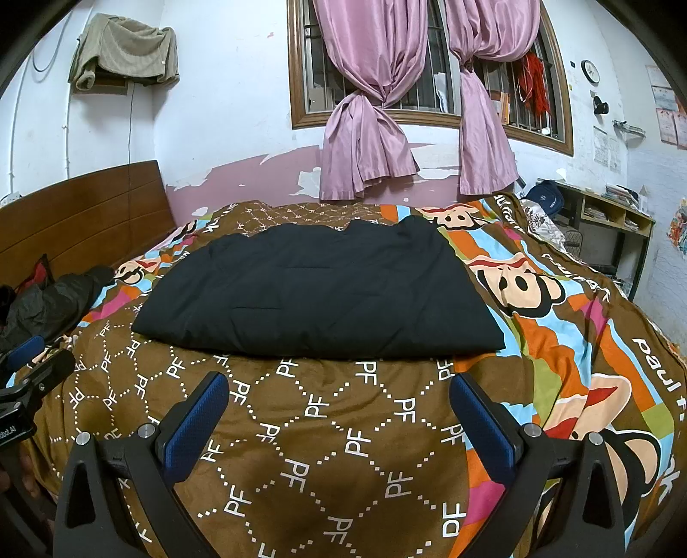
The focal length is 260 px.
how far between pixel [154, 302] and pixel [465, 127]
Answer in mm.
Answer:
I'd say 1480 mm.
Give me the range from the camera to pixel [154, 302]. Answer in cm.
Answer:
Around 34 cm.
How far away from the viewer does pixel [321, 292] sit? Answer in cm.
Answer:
Close to 31 cm.
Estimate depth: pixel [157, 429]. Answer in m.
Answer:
Maybe 0.06 m.
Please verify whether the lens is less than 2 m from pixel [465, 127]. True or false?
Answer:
True
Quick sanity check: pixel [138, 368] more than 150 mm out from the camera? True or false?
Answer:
True
